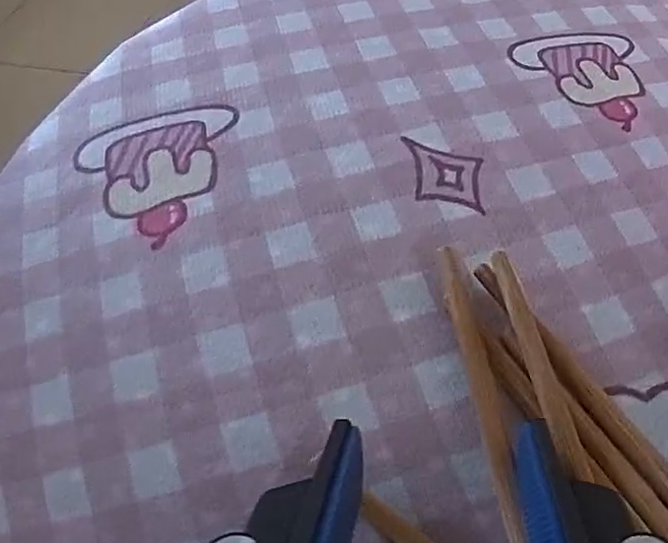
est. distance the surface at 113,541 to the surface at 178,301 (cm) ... 6.2
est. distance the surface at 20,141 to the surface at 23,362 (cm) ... 121.6
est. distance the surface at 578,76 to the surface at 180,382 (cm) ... 16.5
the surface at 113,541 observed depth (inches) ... 4.8
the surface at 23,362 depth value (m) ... 0.145
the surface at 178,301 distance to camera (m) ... 0.153
